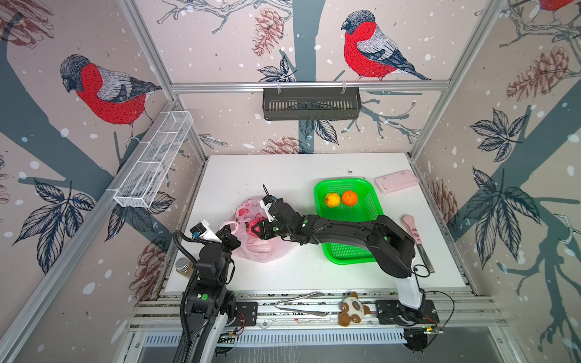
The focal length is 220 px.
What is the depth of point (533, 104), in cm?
61.5
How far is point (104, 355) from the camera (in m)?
0.673
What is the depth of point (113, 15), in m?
0.704
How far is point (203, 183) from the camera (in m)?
1.151
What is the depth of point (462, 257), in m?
0.915
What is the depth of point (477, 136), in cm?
81.8
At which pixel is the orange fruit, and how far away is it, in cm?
(349, 197), 98.7 cm
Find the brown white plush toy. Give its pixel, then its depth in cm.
(353, 310), 72.5 cm
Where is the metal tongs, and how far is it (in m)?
(315, 295), 0.782 m
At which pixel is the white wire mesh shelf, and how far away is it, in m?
(139, 184), 0.722 m
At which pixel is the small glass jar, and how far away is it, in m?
(184, 263), 0.750 m
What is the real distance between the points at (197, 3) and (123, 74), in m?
0.350
